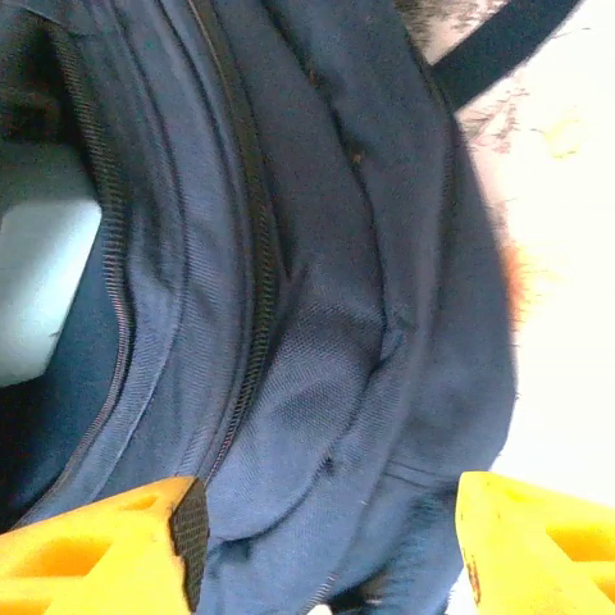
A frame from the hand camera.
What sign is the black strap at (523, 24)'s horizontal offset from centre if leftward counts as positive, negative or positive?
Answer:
Negative
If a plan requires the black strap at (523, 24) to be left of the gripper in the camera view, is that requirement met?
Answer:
No
